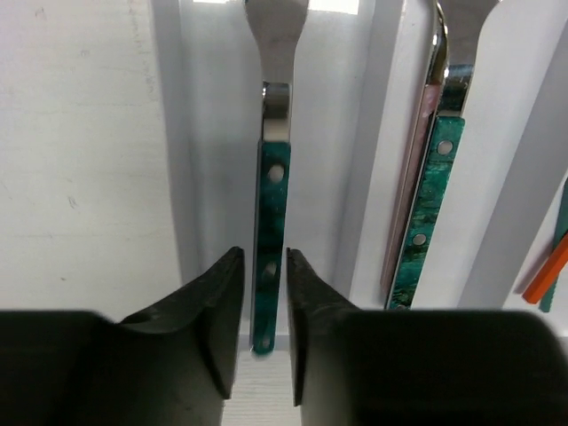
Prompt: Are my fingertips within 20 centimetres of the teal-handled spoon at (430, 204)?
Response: Yes.

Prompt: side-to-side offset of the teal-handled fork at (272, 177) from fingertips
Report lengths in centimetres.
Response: Right 0.3 centimetres.

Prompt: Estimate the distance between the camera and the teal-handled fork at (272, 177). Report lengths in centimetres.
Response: About 14.0 centimetres.

